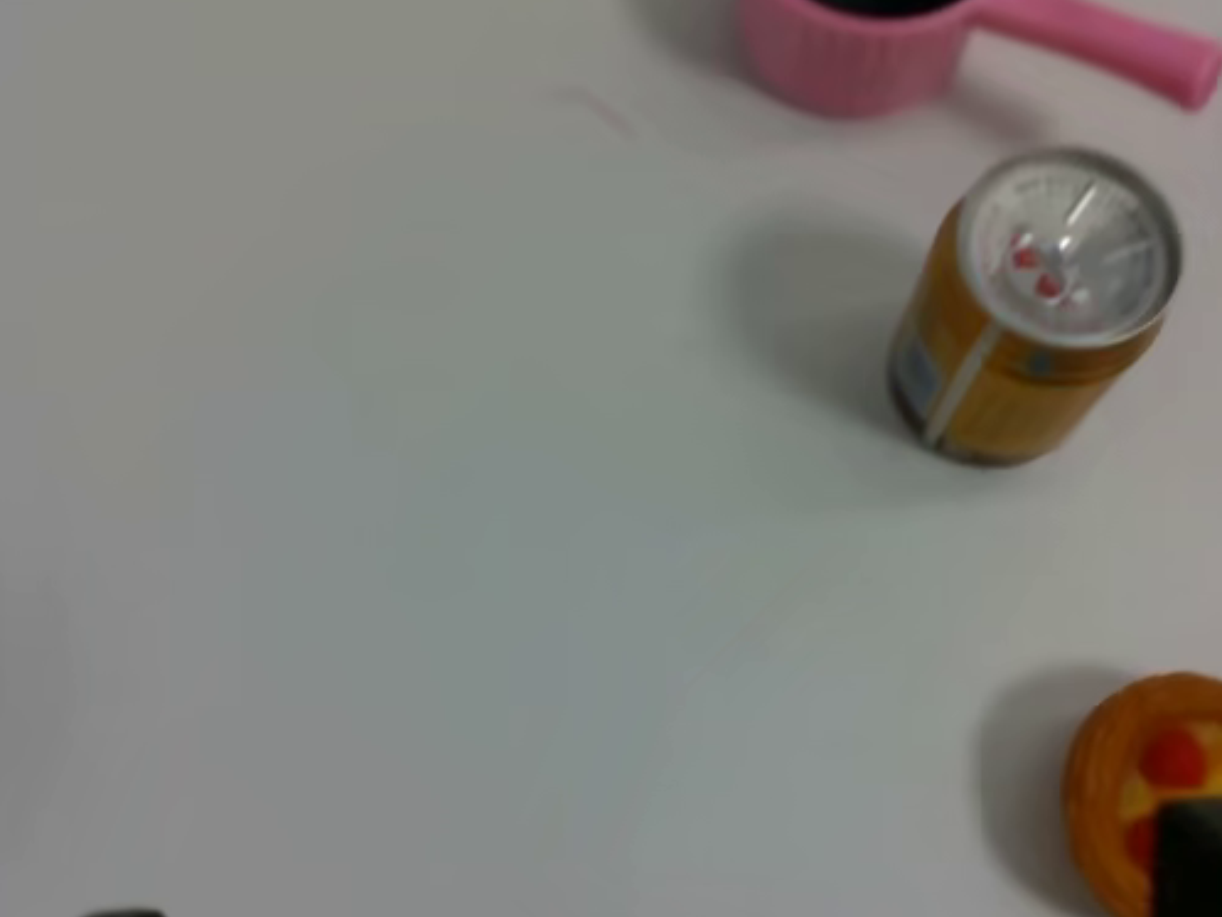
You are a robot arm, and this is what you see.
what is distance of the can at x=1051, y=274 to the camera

About 0.391 m

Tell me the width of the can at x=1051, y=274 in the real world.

About 0.061 m

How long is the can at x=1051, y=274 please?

About 0.101 m

